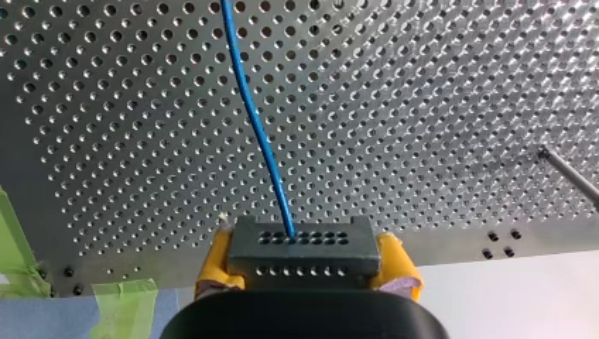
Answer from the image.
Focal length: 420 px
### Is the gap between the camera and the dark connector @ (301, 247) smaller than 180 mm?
Yep.

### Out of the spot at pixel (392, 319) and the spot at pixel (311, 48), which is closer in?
The spot at pixel (392, 319).

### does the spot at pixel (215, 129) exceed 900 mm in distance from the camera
Nope.

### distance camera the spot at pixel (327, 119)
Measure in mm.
408 mm.

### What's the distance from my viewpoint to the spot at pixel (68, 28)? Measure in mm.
336 mm.

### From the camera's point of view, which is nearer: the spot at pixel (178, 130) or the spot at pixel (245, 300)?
The spot at pixel (245, 300).

